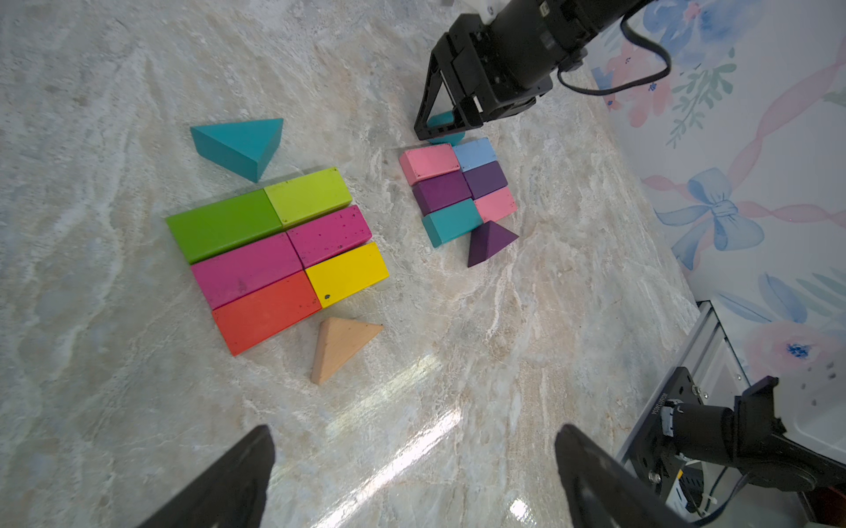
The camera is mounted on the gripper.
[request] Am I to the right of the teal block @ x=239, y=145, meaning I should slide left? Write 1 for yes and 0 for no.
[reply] 1
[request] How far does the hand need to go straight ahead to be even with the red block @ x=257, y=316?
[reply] 0.096 m
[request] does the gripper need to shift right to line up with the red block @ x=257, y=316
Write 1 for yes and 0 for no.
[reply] 0
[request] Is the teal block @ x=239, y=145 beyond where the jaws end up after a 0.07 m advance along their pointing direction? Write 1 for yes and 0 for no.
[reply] 1
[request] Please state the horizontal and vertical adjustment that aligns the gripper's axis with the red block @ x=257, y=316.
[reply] 0.103 m left; 0.025 m down
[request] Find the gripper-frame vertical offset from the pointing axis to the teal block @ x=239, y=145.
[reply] 0.067 m up
